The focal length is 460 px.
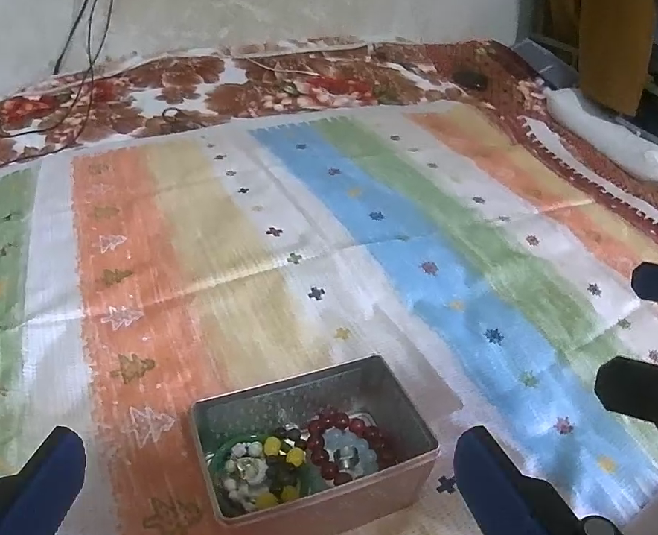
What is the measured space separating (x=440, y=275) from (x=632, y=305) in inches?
10.83

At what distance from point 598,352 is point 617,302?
113 millimetres

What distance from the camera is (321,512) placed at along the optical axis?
0.241m

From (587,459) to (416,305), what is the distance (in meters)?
0.231

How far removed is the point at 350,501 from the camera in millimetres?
247

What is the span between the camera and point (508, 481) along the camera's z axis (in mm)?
85

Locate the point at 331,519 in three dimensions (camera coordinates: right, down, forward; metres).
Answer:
(0.005, 0.156, 0.254)

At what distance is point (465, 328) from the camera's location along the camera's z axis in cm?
44.7

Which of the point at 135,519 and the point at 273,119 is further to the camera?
the point at 273,119

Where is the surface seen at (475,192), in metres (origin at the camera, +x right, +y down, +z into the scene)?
(0.232, -0.119, 0.693)

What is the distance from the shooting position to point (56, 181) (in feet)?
2.021

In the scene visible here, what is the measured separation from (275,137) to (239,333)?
1.537 feet

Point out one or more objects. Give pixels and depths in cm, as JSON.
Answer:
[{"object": "floral bedsheet", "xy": [298, 83], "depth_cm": 96.9}, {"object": "striped cloth", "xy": [187, 232], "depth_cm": 53.5}, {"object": "white bolster", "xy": [611, 135], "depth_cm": 91.5}, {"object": "small metal tin", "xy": [399, 420], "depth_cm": 30.5}]

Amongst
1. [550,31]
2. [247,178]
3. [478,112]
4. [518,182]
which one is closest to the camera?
[247,178]

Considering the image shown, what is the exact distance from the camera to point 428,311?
46.2cm

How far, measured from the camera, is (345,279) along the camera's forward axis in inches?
19.13

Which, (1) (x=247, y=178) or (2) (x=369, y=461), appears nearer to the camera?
(2) (x=369, y=461)

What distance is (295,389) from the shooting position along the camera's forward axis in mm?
310
